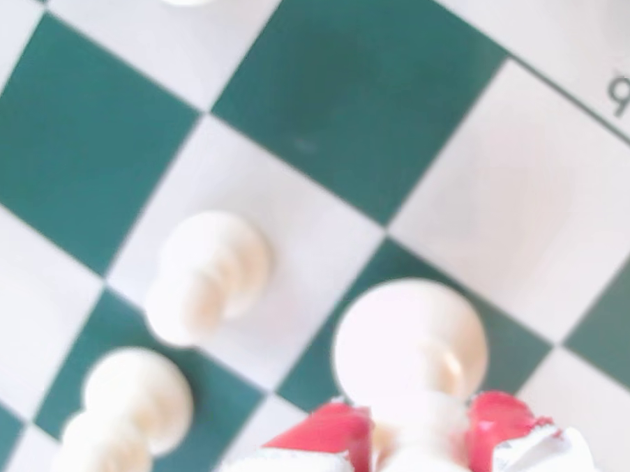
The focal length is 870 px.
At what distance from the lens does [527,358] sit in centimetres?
15.0

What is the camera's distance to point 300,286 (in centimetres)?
15.1

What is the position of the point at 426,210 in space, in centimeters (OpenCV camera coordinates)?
(1.9, -0.4, 14.6)

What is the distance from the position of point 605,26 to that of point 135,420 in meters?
0.105

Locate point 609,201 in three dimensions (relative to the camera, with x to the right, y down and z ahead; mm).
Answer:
(50, -6, 142)

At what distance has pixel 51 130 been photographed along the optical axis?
0.149 meters

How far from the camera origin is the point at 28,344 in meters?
0.160

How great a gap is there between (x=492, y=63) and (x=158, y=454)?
97 mm

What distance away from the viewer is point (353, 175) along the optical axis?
14.5 cm

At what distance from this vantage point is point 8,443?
0.547 feet

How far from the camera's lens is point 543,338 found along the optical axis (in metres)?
0.149

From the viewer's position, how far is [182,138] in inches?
5.78

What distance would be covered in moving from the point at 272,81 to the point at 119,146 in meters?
0.030

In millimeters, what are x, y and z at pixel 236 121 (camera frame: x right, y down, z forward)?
(-14, -19, 145)

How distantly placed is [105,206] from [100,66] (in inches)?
0.99

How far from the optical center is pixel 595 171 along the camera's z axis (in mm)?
141

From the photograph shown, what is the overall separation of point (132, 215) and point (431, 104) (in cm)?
5.6

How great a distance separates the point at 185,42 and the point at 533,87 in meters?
0.059
